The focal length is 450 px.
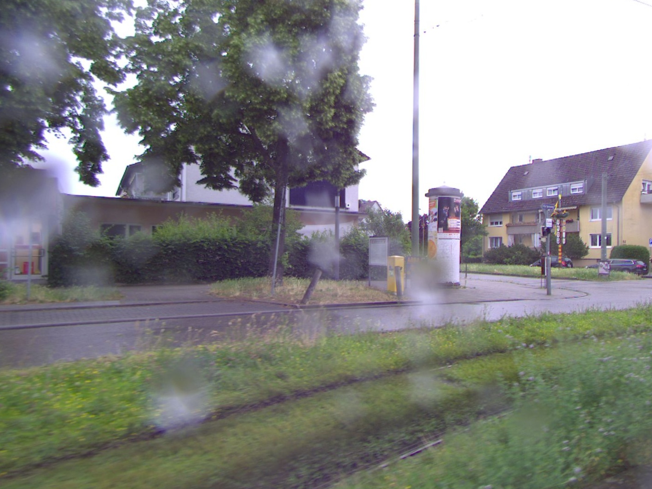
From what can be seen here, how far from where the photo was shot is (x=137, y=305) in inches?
452

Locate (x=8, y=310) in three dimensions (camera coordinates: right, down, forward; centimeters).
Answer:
(-695, 140, 1040)

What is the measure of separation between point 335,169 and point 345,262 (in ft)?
23.6

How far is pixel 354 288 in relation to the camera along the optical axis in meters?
15.4

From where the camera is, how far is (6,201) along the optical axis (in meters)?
16.9

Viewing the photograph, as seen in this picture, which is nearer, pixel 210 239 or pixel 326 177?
pixel 326 177

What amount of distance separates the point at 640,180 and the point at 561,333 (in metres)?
49.2

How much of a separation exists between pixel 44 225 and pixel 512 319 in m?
16.7

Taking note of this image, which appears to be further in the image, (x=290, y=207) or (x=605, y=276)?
(x=605, y=276)

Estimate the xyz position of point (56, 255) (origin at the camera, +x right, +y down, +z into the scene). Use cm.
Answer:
(-945, 36, 1656)

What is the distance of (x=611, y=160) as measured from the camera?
157 feet

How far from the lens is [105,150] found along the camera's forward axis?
1532 centimetres

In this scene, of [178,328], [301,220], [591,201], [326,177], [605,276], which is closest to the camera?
[326,177]

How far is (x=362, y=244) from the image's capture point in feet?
71.4

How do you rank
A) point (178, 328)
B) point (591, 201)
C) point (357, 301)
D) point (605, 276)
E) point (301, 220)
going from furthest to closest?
point (591, 201), point (605, 276), point (301, 220), point (178, 328), point (357, 301)

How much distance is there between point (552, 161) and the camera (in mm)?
55838

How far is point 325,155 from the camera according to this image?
49.1 feet

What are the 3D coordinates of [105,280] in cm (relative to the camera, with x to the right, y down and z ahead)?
(-810, 128, 1723)

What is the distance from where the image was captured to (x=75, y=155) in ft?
47.7

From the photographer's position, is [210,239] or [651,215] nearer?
[210,239]

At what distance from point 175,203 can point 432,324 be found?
18437 millimetres

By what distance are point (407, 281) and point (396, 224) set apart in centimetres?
579

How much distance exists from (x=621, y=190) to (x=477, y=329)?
46.1m
